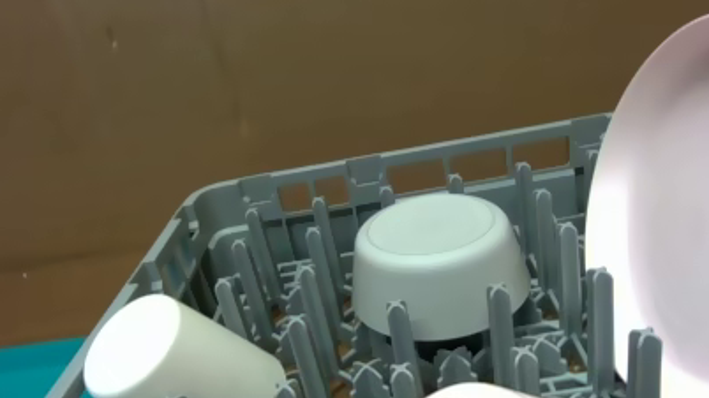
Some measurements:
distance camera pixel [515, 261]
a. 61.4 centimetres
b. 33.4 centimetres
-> b.
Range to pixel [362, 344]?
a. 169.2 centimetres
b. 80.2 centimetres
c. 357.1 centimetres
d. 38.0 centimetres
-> d.
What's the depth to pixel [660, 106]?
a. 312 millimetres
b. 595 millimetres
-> a.
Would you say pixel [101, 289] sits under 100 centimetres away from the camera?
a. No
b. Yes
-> b.
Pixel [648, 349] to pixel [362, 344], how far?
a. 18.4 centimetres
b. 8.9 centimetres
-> a.
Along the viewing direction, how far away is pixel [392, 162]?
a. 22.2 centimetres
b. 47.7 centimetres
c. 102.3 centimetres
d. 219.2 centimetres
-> b.
